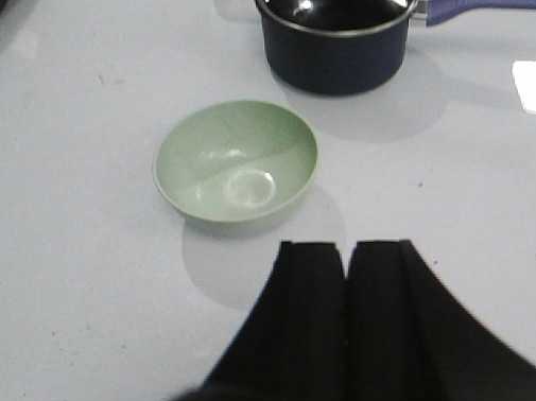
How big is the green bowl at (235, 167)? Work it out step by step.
True span ≈ 13.3 cm
Edges: (154, 167), (316, 161)
Apparent span = √((316 − 154)² + (167 − 161)²) = 162 px
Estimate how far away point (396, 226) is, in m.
0.456
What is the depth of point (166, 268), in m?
0.422
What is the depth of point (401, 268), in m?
0.105
